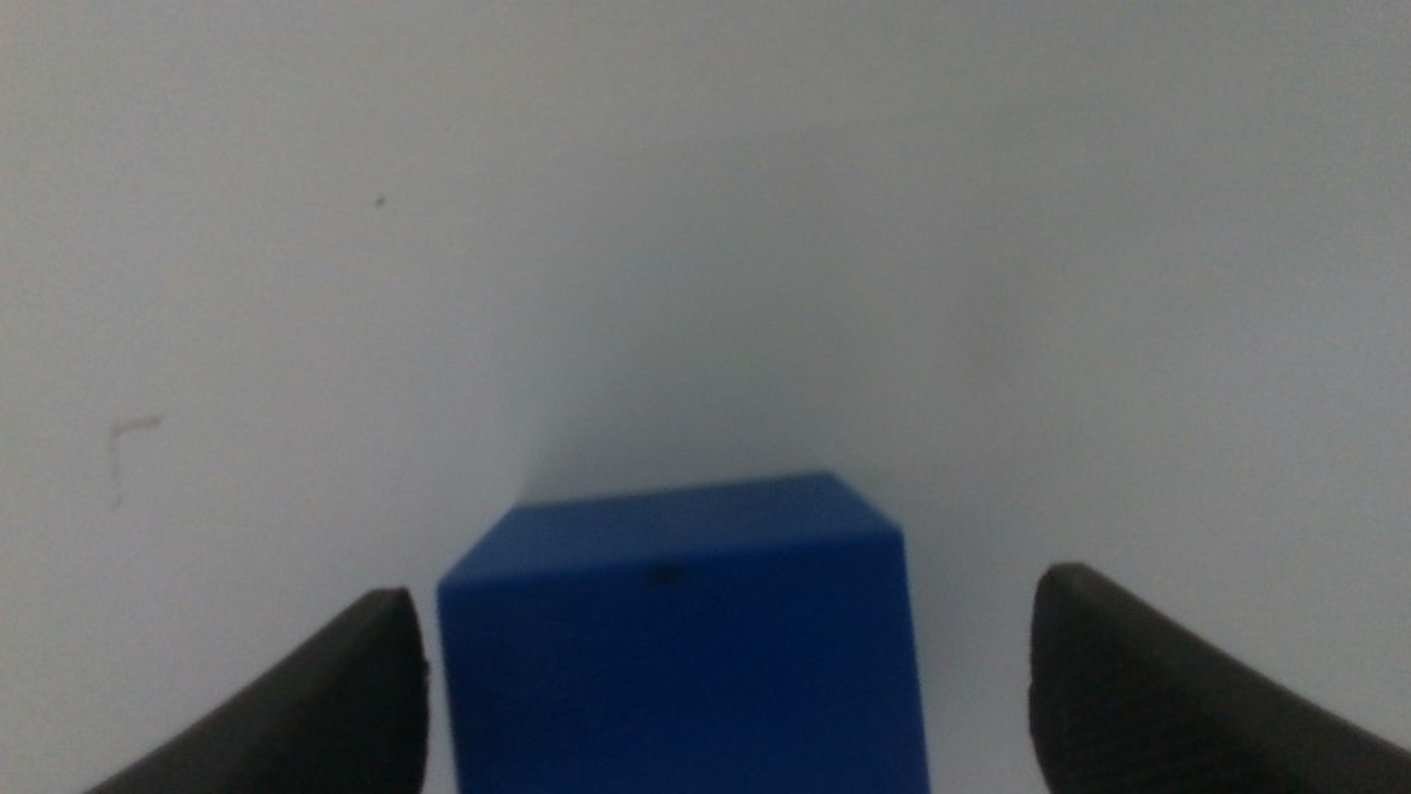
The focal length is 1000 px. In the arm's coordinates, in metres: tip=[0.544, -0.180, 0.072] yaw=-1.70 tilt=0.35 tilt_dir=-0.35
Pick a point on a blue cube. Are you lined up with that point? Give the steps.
Blue cube: pixel (677, 636)
Where the gripper would land: (737, 655)
Error right in the image: about -0.006 m
Error up in the image: about 0.002 m
Image right, in the arm's axes = (cos(yaw), sin(yaw)) = (cos(-1.70), sin(-1.70)) = (-0.129, -0.992)
Image up, in the arm's axes = (-sin(yaw), cos(yaw)) = (0.992, -0.129)
Move = error right * image right + error up * image up = -0.006 * (-0.129, -0.992) + 0.002 * (0.992, -0.129) = (0.003, 0.006) m
Target = tip + move = (0.544, -0.180) + (0.003, 0.006) = (0.547, -0.174) m
Distance to move = sqrt(0.003^2 + 0.006^2) = 0.007 m
Lined up (within 0.02 m)? 0.007 < 0.02, so yes
